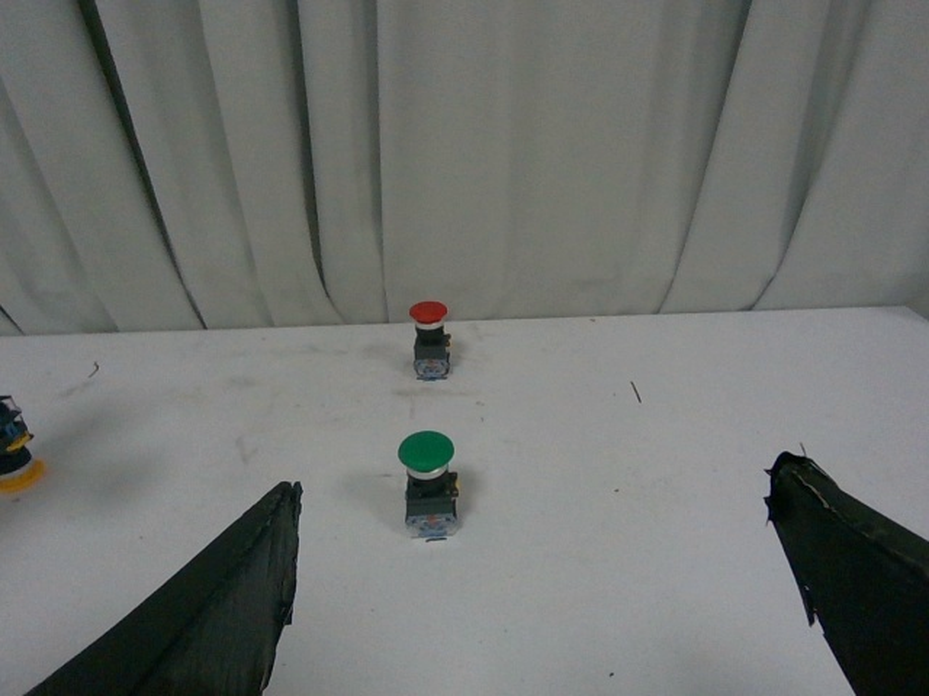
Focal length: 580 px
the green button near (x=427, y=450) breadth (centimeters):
3.6
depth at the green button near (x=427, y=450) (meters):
0.393
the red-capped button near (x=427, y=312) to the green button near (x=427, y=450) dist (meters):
0.211
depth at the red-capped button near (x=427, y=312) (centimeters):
57.5
